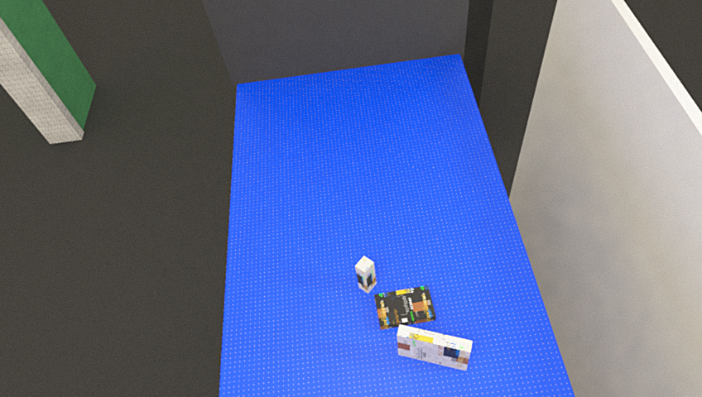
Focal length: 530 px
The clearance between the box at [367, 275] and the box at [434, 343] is 10.7 cm.
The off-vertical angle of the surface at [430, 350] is 0 degrees.
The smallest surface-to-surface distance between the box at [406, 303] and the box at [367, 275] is 1.4 cm.
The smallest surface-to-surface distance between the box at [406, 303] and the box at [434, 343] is 3.0 cm.
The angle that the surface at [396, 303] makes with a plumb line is 90 degrees.
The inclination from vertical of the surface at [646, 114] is 0 degrees.
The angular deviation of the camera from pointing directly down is 37 degrees.
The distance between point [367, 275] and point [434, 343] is 16.4 cm.
